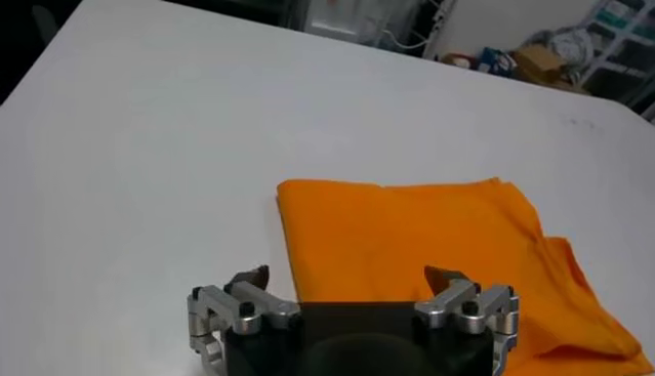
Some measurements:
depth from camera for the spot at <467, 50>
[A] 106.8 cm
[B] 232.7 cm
[B] 232.7 cm
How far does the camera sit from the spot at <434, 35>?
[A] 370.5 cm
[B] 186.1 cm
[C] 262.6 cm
[B] 186.1 cm
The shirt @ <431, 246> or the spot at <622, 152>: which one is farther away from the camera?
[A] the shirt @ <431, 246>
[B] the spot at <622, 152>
[B] the spot at <622, 152>
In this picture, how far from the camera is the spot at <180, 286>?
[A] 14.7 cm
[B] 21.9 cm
[B] 21.9 cm
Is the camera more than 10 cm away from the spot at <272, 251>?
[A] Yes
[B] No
[A] Yes
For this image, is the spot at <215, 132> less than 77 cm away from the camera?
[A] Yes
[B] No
[A] Yes
